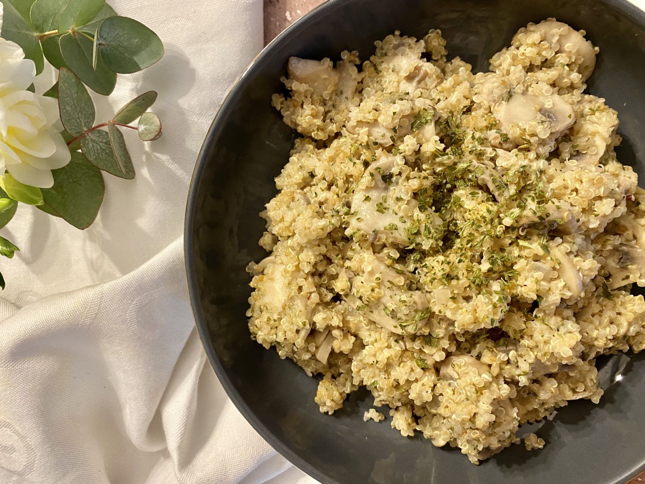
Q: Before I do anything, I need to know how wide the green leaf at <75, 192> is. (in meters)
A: 0.025
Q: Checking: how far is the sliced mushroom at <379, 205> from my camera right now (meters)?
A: 0.248
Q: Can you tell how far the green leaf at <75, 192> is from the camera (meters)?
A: 0.282
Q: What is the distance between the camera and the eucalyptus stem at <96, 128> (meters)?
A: 0.279
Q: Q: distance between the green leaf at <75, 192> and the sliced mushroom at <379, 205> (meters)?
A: 0.131
